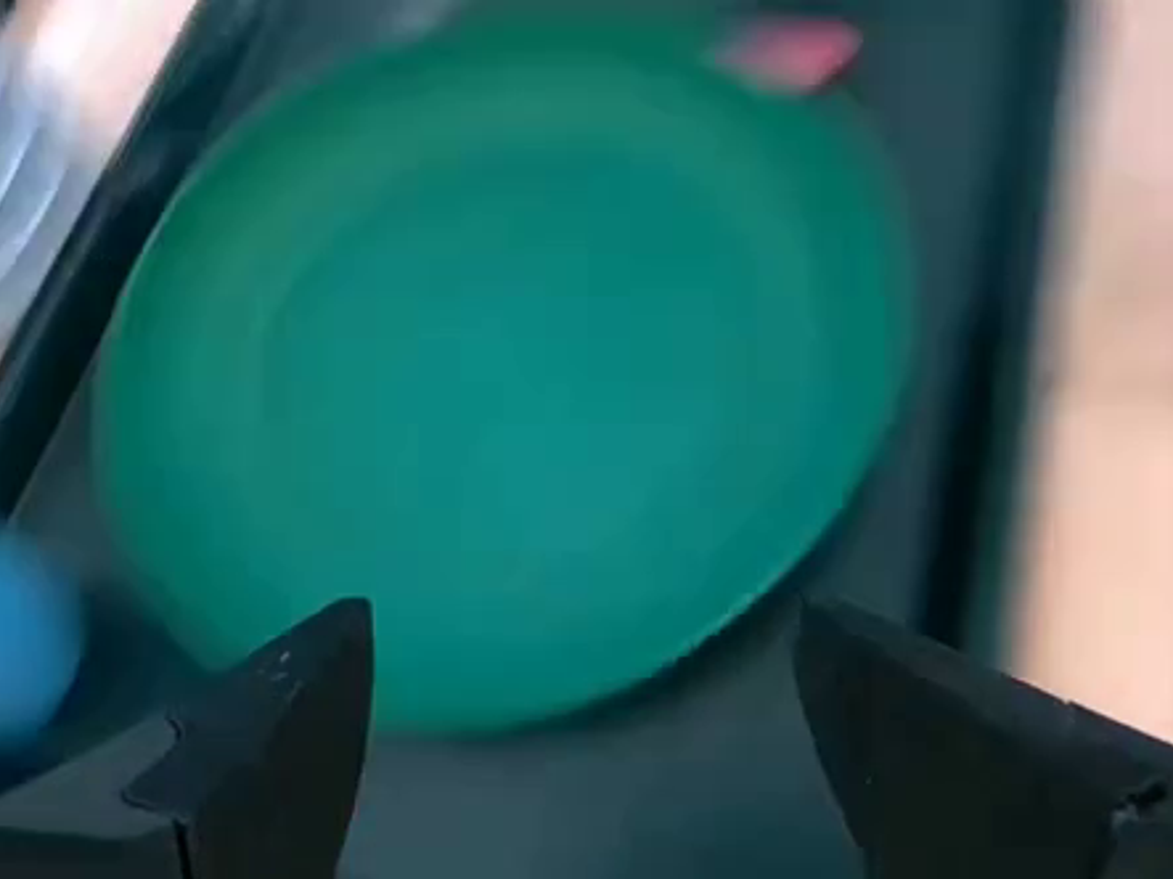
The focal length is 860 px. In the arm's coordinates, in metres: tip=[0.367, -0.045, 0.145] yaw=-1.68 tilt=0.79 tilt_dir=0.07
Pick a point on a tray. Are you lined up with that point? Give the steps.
Tray: at (628, 830)
Going straight down, the gripper lands at: (642, 764)
Offset right in the image ≈ -0.005 m
Offset up in the image ≈ -0.018 m
Image right, in the arm's axes = (cos(yaw), sin(yaw)) = (cos(-1.68), sin(-1.68)) = (-0.109, -0.994)
Image up, in the arm's axes = (-sin(yaw), cos(yaw)) = (0.994, -0.109)
Move = offset right * image right + offset up * image up = -0.005 * (-0.109, -0.994) + (-0.018) * (0.994, -0.109) = (-0.017, 0.007) m
New position = tip + move = (0.367, -0.045) + (-0.017, 0.007) = (0.350, -0.038) m
Length of the move = sqrt((-0.017)^2 + 0.007^2) = 0.018 m
Lined up (within 0.02 m)? 0.018 < 0.02, so yes
